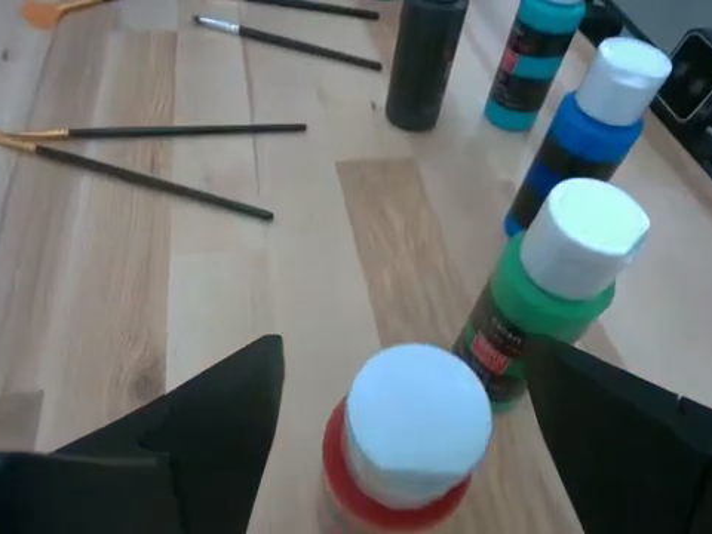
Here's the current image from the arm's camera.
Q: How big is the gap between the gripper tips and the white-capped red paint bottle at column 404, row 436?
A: The distance separating the white-capped red paint bottle at column 404, row 436 from the fingertips is 2.6 centimeters.
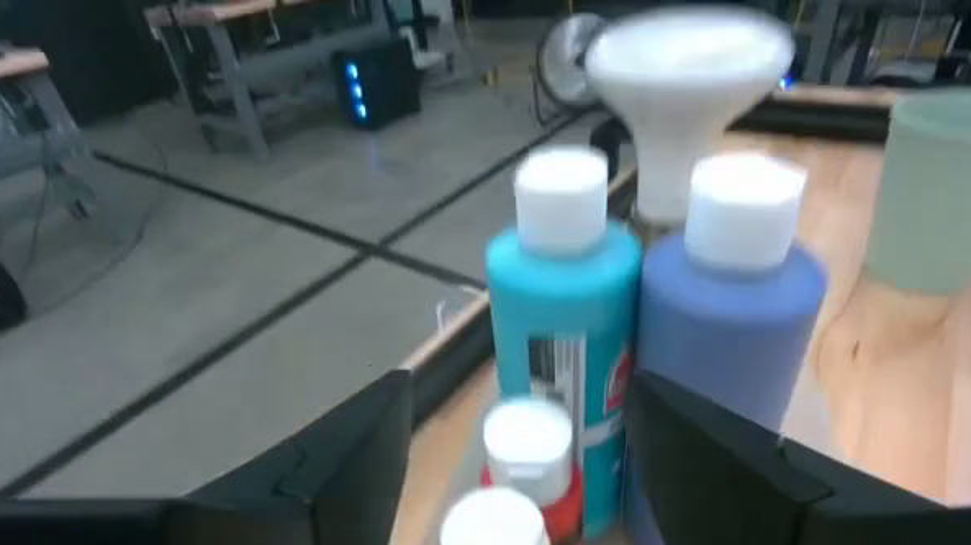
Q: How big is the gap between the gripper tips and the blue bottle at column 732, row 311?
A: The distance separating the blue bottle at column 732, row 311 from the fingertips is 6.7 centimeters.
